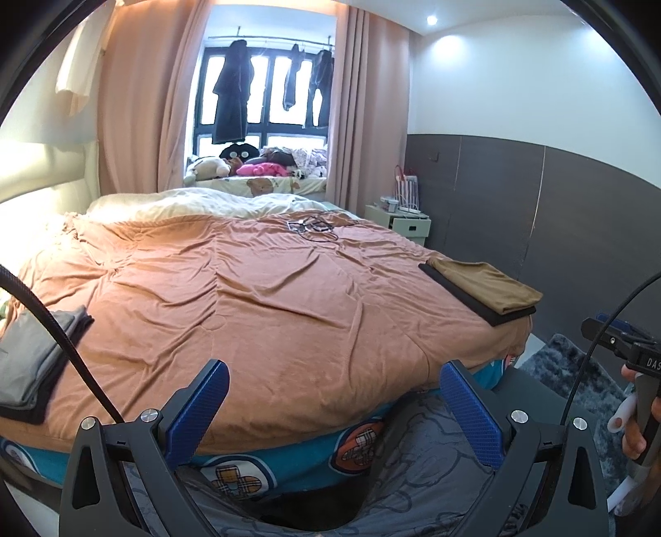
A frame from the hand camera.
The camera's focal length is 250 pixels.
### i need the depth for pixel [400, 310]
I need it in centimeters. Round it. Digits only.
58

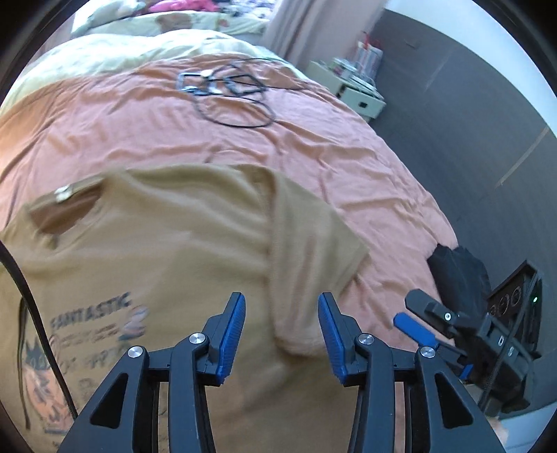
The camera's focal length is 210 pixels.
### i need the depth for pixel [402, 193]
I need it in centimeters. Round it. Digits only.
39

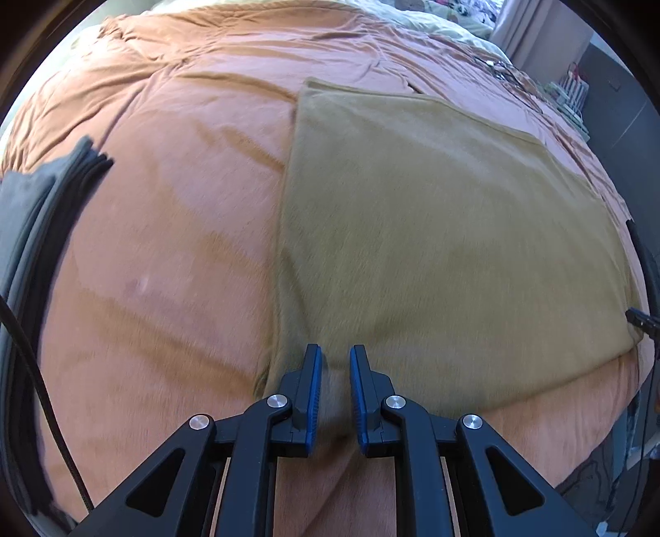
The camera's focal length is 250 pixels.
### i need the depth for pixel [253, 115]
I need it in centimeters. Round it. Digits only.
19

